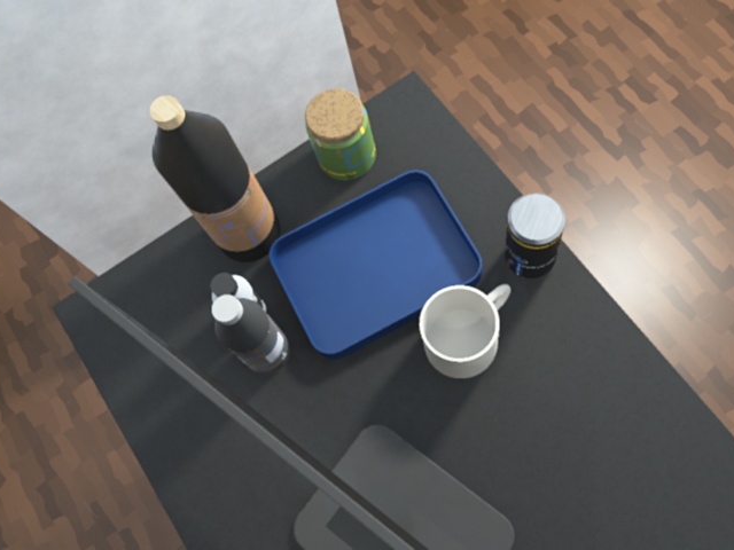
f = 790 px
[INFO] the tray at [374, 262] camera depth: 1045 millimetres.
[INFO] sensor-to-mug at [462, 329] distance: 997 millimetres.
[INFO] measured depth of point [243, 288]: 965 millimetres.
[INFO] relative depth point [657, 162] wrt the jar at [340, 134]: 867 millimetres.
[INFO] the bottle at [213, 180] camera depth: 866 millimetres.
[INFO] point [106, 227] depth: 1456 millimetres.
